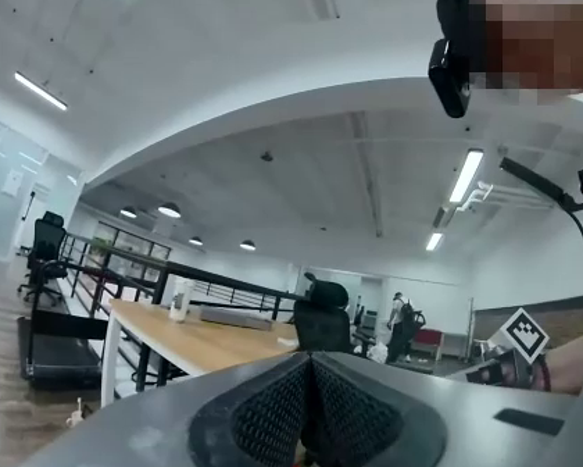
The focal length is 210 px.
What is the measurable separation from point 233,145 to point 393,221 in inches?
166.89

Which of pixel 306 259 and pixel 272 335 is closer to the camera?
pixel 272 335

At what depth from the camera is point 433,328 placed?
182.26 inches

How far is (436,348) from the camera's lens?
428.4 cm

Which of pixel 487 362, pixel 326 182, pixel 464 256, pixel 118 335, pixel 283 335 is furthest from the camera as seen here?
pixel 464 256

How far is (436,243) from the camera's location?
14.911 feet

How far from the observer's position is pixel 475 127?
206.6cm

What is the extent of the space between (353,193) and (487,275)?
13.876ft

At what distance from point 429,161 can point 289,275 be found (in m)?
4.600

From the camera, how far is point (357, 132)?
291.4 centimetres

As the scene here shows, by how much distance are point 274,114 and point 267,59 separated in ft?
3.355

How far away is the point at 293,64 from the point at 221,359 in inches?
80.41

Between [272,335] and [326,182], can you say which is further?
[326,182]

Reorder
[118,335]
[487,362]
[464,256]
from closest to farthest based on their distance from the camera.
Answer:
[487,362] < [118,335] < [464,256]

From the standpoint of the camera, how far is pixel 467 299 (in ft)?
14.979

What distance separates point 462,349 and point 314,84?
671.7 centimetres

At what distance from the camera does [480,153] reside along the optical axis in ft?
6.020

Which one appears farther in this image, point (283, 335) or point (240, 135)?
point (240, 135)

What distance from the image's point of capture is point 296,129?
10.520 ft

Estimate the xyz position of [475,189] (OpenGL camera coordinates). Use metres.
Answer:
(2.590, 0.678, -2.363)

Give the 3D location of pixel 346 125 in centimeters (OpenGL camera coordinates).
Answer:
(78.2, 159.2, -286.6)

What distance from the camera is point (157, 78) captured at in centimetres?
259.7

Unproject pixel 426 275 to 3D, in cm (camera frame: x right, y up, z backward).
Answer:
(387.7, -117.3, -525.5)
